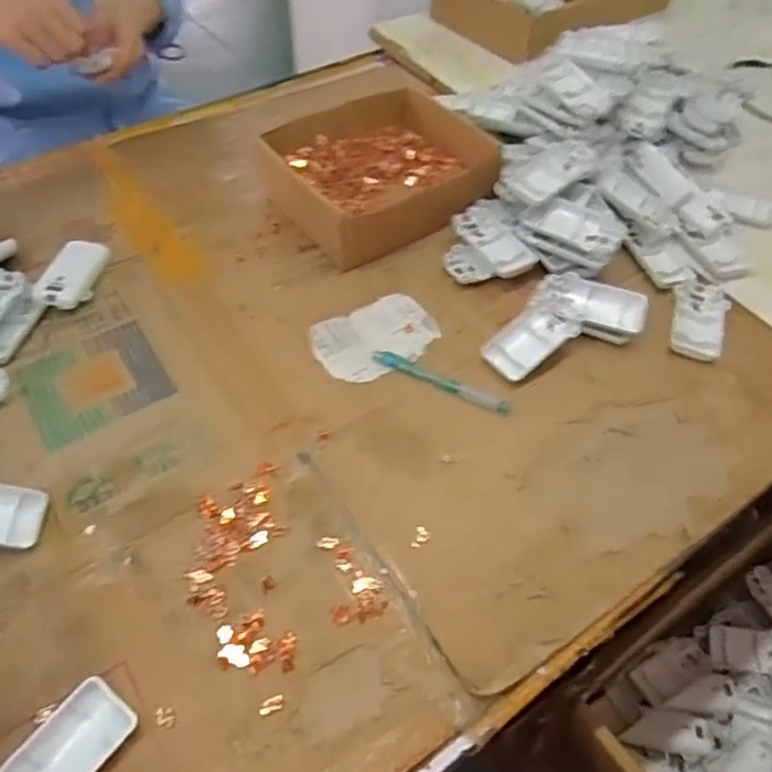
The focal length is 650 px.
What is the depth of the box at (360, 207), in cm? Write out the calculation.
Opposite edges: (281, 213), (487, 132)
Actual span ≈ 24.4 cm
Apparent span = √((487 - 281)² + (213 - 132)²) = 221 px
Distance from the camera = focal length × actual span / apparent span = 650 × 24.4 / 221 = 71.8 cm
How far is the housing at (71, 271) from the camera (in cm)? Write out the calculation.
Opposite edges: (98, 242), (50, 306)
Actual span ≈ 7.8 cm
Apparent span = √((98 - 50)² + (306 - 242)²) = 80 px
Distance from the camera = focal length × actual span / apparent span = 650 × 7.8 / 80 = 63.4 cm
